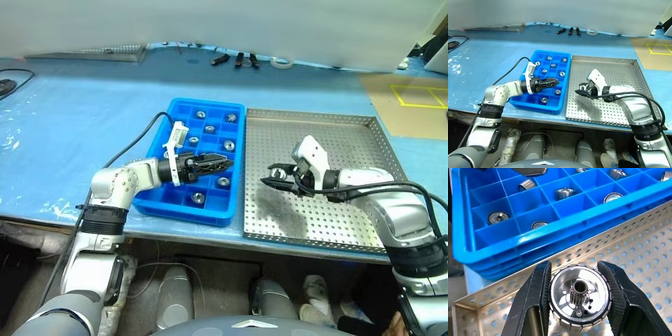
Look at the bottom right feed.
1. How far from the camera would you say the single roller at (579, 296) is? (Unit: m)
approx. 0.072 m
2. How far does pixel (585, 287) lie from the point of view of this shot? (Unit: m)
approx. 0.075 m
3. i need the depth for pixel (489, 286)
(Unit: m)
approx. 0.140 m
